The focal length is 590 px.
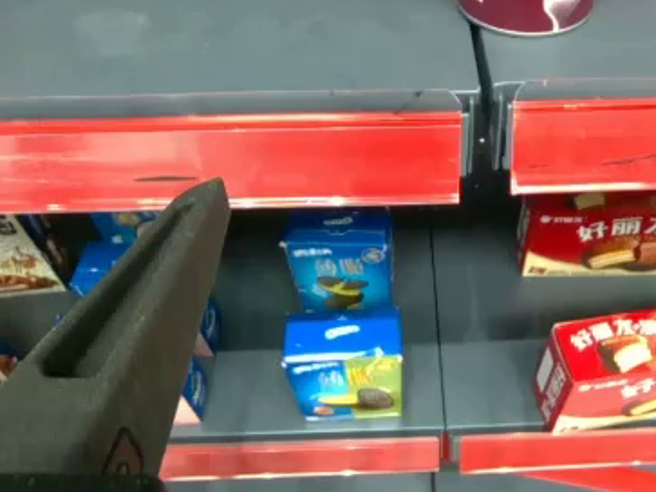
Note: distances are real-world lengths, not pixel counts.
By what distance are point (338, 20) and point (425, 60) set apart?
53mm

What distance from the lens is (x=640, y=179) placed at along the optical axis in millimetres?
247

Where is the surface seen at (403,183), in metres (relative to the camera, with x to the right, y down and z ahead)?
(0.034, -0.028, 0.262)

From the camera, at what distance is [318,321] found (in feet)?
1.698

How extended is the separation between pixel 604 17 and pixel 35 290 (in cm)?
67.5

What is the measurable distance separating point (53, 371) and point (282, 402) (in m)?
0.545

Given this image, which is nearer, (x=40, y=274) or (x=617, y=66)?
(x=617, y=66)

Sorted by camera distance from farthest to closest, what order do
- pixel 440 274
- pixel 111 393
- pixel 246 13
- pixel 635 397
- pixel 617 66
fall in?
pixel 440 274 > pixel 635 397 > pixel 246 13 > pixel 617 66 > pixel 111 393

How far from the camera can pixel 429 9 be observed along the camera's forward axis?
28.6cm

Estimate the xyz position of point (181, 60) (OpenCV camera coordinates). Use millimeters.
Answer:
(-66, -85, 279)

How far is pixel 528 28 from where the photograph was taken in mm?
257

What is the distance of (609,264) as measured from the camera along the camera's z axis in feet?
2.090

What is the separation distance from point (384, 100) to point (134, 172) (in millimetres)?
114

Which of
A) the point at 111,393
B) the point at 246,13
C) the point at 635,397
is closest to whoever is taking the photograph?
the point at 111,393

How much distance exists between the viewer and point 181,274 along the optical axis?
0.336 ft

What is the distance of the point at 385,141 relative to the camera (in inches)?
9.96

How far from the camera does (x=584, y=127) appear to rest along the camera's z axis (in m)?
0.238

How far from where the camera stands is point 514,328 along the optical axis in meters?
0.633

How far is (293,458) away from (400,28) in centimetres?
46.3

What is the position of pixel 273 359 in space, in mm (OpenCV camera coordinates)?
(-55, 118, 640)

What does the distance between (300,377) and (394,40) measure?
334 millimetres

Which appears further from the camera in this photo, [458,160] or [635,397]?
[635,397]

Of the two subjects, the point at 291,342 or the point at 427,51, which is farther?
the point at 291,342
